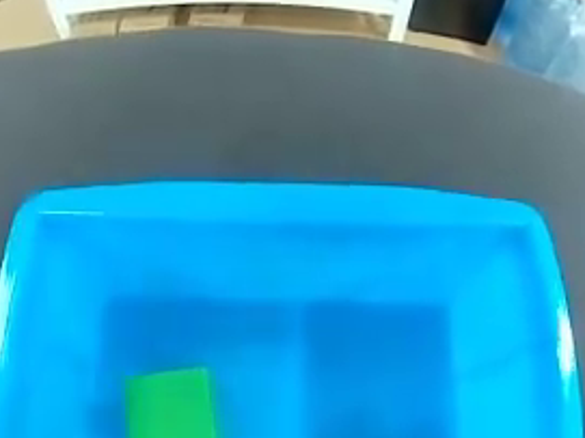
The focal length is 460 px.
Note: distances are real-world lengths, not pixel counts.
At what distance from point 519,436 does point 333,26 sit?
58.10 inches

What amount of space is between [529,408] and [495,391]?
2.2cm

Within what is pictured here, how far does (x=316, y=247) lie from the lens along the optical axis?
0.14 metres

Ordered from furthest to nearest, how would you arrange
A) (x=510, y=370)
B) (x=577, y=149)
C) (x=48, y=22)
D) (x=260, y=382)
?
(x=48, y=22) → (x=577, y=149) → (x=260, y=382) → (x=510, y=370)

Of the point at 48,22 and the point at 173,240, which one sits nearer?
the point at 173,240

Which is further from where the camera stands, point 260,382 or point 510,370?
point 260,382

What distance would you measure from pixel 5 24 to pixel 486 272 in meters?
1.91

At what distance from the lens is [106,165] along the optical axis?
0.723ft

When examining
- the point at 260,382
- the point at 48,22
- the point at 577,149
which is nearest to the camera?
the point at 260,382

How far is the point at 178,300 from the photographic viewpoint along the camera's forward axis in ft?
0.58

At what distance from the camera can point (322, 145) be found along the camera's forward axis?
234mm

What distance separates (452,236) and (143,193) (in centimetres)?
9.3

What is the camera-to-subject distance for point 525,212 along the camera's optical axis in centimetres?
13.2

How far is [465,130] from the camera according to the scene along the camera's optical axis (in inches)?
9.89

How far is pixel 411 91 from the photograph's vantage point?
26.3 centimetres

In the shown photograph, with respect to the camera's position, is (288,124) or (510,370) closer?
(510,370)

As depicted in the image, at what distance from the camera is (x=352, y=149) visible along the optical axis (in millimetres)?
234

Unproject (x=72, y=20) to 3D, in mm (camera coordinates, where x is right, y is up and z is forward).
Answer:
(-707, 731, 1348)

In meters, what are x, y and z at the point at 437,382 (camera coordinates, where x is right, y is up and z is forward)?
(0.060, -0.063, 0.170)

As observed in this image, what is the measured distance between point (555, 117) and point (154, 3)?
128.6 centimetres

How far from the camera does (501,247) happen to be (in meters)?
0.14

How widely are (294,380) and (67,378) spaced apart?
0.280ft

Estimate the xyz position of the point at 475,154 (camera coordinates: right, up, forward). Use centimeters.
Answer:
(10.3, 4.0, 24.2)
